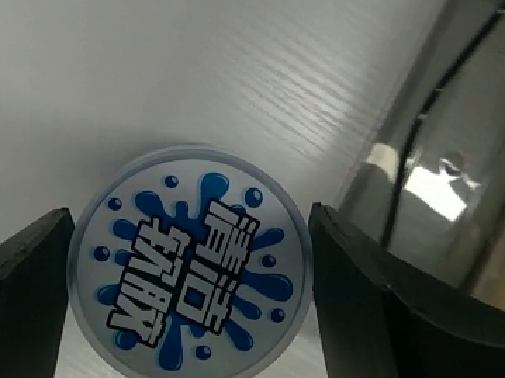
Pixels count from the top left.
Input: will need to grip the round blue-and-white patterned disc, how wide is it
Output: about 2.4 inches
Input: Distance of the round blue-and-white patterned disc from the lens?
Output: about 5.6 inches
